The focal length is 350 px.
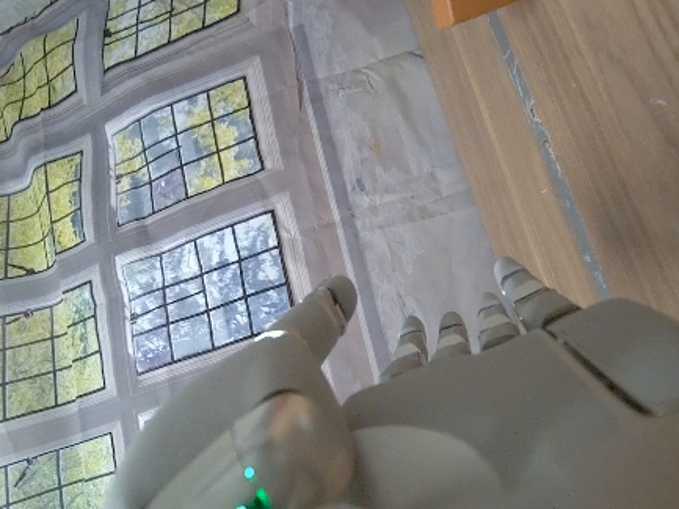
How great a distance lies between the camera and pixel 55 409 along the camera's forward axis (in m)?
0.65

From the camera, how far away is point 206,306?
560 millimetres

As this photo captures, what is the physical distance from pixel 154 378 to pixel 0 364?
0.31m

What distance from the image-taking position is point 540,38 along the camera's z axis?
0.672 feet

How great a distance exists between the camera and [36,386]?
2.180 ft

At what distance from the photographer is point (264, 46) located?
625 mm

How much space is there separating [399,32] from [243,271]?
0.43 metres

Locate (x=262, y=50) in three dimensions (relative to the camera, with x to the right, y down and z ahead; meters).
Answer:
(-0.122, -0.312, 0.624)

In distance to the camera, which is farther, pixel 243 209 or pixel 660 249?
pixel 243 209

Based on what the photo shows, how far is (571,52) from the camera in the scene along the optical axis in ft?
0.58

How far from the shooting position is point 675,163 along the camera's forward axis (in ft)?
0.42

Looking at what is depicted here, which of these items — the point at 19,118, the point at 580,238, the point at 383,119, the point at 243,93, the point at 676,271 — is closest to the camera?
the point at 676,271

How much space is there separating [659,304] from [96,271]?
29.09 inches

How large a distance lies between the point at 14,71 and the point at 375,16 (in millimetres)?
763

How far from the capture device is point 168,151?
0.64 m

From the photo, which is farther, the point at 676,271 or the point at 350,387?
the point at 350,387

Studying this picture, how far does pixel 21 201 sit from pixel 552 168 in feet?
3.05

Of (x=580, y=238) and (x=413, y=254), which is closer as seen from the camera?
(x=580, y=238)

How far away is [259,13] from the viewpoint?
64.2 centimetres

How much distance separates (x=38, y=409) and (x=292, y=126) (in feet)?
1.98

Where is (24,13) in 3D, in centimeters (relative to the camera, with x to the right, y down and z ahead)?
(-66.6, -47.5, 88.8)

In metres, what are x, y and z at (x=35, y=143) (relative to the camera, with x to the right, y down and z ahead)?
(-0.562, -0.190, 0.761)

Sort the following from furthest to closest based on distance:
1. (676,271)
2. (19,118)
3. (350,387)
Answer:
(19,118)
(350,387)
(676,271)
